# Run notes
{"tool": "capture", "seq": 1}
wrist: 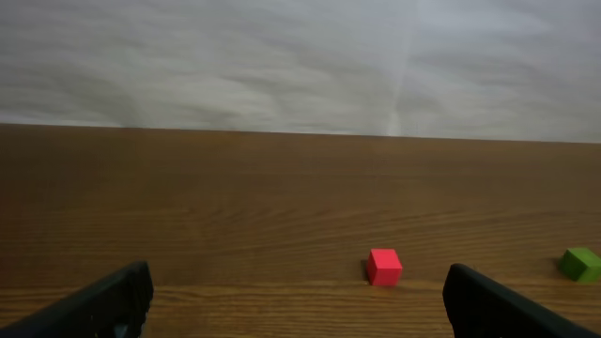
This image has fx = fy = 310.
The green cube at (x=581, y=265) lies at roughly 33.2 centimetres from the camera.
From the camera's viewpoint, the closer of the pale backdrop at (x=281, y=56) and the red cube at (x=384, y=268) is the red cube.
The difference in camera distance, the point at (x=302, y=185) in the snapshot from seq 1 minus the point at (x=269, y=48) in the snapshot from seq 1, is -8.8 centimetres.
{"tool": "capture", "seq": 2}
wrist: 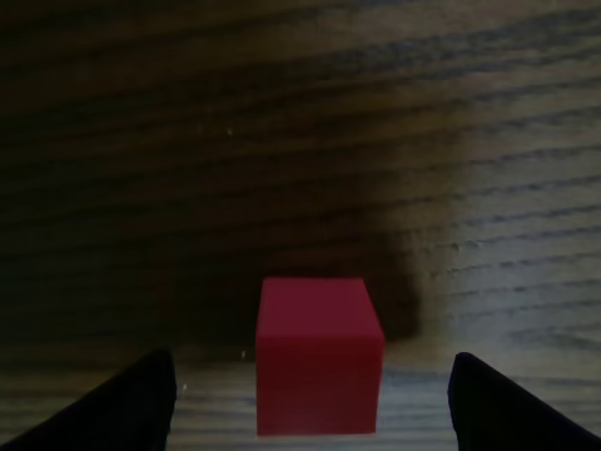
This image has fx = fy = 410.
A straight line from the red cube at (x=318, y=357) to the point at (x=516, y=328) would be 6.7 centimetres long.
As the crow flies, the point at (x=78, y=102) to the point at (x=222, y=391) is 8.4 centimetres.
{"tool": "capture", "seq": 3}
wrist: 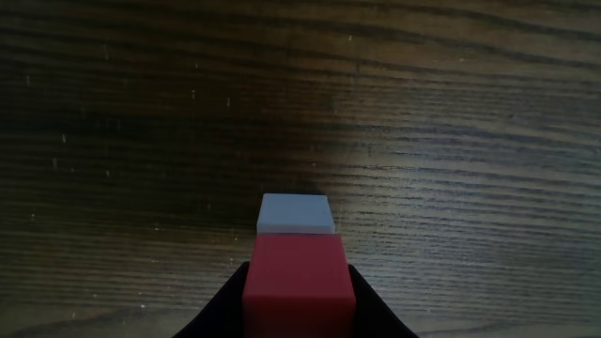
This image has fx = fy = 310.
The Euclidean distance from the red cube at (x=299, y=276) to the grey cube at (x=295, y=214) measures 3.1 centimetres.
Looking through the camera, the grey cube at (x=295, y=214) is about 10.2 centimetres away.
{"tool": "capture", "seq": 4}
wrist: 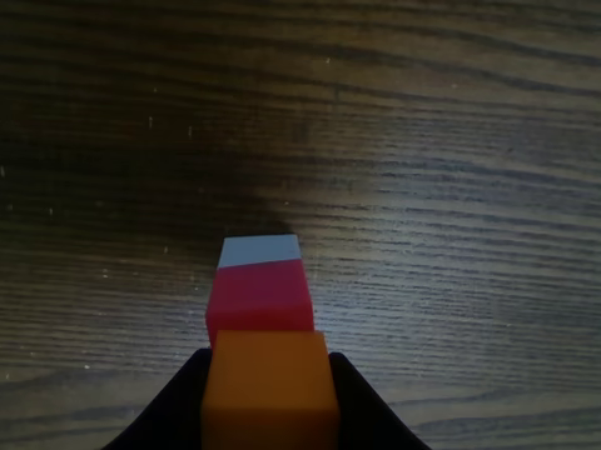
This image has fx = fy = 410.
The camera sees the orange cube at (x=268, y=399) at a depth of 7.7 centimetres.
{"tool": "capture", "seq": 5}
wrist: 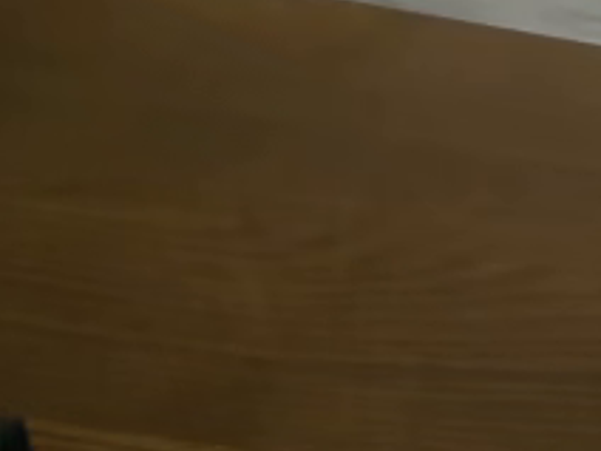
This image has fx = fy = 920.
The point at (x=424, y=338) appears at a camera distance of 36.8 centimetres.
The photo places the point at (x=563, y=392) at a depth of 34.7 centimetres.
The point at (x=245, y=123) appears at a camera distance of 49.3 centimetres.
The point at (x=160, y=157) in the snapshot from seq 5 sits 46.1 centimetres from the camera.
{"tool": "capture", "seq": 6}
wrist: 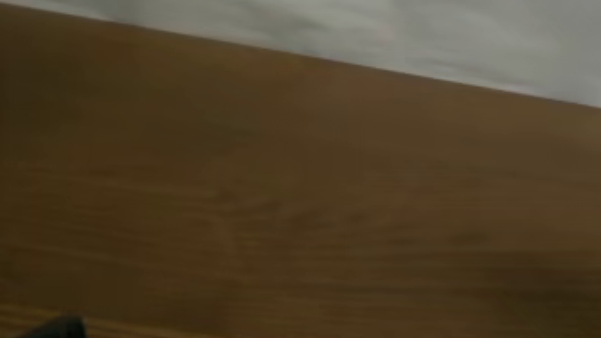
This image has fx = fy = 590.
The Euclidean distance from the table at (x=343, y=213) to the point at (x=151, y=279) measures 13.7 centimetres.
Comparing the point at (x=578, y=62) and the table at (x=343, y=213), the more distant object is the point at (x=578, y=62).
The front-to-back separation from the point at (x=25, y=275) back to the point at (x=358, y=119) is 19.5 centimetres.
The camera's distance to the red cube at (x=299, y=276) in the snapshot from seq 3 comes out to 7.4 centimetres.
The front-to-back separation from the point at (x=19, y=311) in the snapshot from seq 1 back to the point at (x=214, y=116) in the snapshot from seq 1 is 35.7 centimetres.
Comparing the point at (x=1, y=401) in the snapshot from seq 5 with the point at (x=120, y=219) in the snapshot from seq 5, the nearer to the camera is the point at (x=1, y=401) in the snapshot from seq 5.
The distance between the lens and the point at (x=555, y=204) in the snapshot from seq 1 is 47.2 centimetres.
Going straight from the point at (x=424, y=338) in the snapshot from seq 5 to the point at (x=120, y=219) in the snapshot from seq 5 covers 14.3 centimetres.
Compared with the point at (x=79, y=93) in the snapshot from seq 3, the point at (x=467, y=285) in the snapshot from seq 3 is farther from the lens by 2.7 centimetres.
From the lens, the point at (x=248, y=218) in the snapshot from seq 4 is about 14.2 centimetres away.
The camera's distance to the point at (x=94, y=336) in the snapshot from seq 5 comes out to 36.2 centimetres.
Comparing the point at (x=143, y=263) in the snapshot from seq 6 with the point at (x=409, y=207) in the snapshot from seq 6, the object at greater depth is the point at (x=409, y=207) in the snapshot from seq 6.
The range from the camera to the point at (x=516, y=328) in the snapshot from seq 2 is 11.1 centimetres.
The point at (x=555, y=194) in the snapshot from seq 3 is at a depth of 12.7 centimetres.
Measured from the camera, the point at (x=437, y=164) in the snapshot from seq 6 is 48.5 centimetres away.
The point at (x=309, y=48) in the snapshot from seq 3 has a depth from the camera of 10.9 centimetres.
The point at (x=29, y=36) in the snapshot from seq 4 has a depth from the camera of 11.8 centimetres.
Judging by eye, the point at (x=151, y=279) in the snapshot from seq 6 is 34.6 centimetres from the camera.
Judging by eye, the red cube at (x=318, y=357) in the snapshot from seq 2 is 7.6 centimetres from the camera.
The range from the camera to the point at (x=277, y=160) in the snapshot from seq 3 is 12.0 centimetres.
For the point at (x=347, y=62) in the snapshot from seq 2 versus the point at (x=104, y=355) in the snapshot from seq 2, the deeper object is the point at (x=104, y=355) in the snapshot from seq 2.
